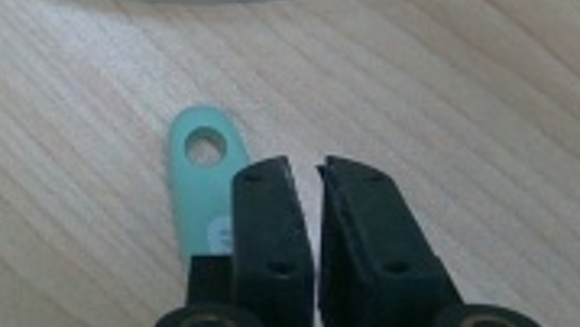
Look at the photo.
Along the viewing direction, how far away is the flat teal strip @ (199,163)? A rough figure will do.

0.14 m from the camera.

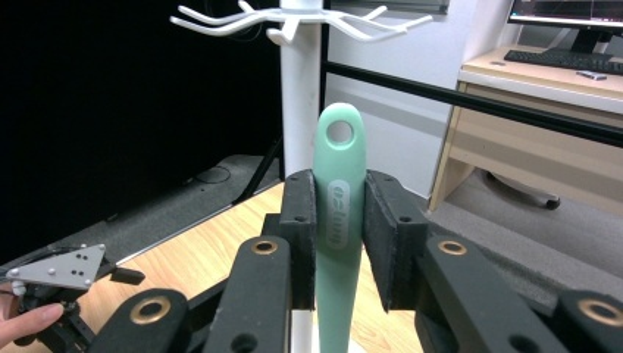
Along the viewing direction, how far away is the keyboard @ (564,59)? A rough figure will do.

1.24 m from the camera.

